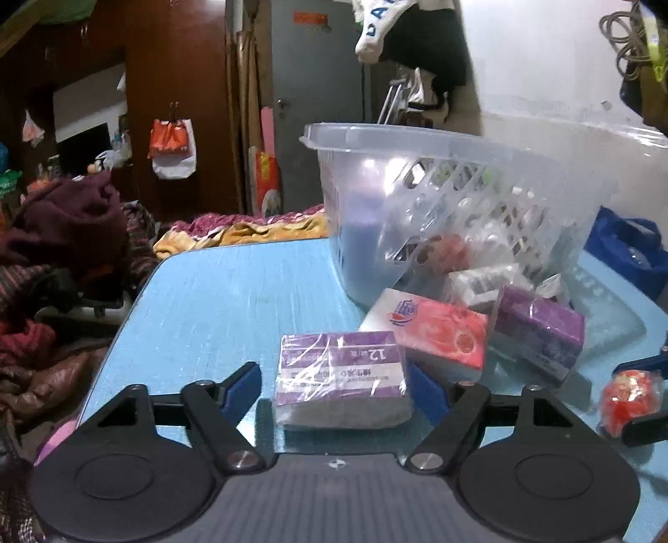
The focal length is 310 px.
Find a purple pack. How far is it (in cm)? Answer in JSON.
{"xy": [346, 379], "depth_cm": 12.6}
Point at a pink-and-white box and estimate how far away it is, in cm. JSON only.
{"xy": [441, 336], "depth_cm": 16.5}
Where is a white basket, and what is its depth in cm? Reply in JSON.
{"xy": [395, 185], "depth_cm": 17.2}
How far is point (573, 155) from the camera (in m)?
0.63
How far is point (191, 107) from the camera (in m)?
1.72
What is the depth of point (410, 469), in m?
0.06
